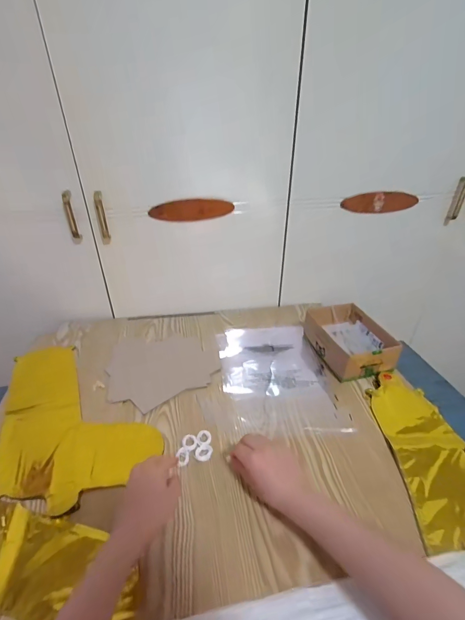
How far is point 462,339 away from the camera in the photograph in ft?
4.60

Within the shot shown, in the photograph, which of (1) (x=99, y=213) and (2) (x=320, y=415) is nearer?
(2) (x=320, y=415)

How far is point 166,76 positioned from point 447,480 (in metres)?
0.87

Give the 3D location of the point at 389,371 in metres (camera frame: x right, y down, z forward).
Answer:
(0.332, 0.133, 0.671)

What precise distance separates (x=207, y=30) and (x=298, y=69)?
0.19 meters

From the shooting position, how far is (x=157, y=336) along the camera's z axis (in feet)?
2.54

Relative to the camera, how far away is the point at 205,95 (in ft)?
2.17

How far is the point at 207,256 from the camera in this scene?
813 millimetres

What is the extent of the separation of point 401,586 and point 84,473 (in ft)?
1.38

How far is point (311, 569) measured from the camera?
1.197 feet

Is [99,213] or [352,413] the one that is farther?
[99,213]

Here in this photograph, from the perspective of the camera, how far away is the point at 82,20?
1.864 feet

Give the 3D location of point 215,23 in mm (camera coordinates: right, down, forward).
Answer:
(-34, -526, 602)

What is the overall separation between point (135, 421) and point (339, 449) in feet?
1.17

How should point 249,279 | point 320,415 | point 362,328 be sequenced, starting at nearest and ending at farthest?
point 320,415
point 362,328
point 249,279

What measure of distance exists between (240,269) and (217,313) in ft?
0.44

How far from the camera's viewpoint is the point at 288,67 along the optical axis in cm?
64.0

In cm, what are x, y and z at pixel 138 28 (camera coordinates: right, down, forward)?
(-17.5, -51.7, 59.9)

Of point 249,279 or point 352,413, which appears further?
point 249,279

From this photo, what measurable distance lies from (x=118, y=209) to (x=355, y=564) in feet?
2.44

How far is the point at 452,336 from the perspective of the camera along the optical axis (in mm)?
1414

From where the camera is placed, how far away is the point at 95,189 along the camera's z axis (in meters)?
0.69

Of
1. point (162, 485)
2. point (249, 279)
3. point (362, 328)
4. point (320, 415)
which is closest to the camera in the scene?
point (162, 485)
